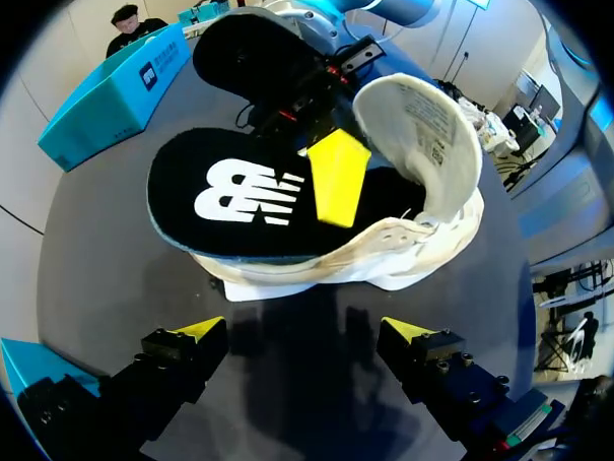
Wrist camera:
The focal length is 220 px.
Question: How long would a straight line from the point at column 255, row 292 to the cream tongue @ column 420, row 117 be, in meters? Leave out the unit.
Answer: 0.174

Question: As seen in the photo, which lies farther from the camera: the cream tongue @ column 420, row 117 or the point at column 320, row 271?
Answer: point at column 320, row 271

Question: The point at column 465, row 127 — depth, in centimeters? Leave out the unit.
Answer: 5.4

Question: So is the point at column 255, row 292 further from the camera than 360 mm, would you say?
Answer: No

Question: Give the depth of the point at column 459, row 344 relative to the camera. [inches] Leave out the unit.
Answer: 2.6

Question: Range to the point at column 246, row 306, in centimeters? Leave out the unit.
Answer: 18.6

